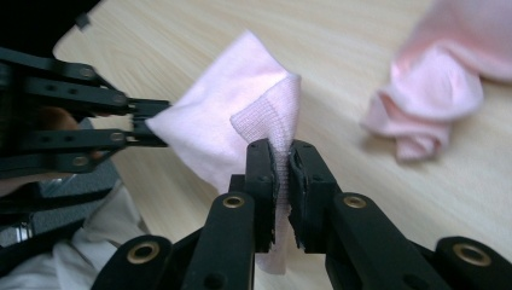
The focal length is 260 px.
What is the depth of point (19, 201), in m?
0.13
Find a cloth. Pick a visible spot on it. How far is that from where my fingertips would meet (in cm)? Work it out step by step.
Where the fingertips would meet: at (276, 160), depth ≈ 11.2 cm
Cloth: at (455, 51), depth ≈ 14.0 cm
Forward = object depth − fingertip depth = 14.0 − 11.2 = 2.8 cm
Right of the fingertips ≈ 9.9 cm
Down from the fingertips ≈ -5.7 cm
Total distance = √(forward² + right² + down²) = √(2.8² + 9.9² + (-5.7)²) = 11.8 cm
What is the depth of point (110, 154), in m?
0.15
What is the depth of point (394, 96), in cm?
13.9
